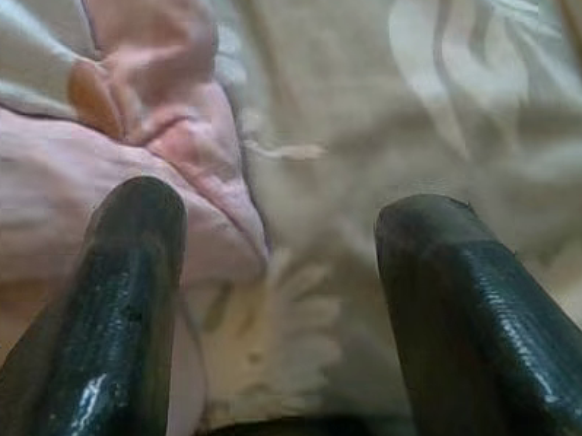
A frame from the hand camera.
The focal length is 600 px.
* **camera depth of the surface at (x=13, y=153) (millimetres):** 139
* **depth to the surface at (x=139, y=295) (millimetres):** 68
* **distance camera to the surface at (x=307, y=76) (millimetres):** 226
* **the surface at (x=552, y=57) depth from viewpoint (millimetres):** 237
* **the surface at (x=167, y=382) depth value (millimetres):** 83
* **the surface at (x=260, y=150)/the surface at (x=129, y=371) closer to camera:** surface at (x=129, y=371)
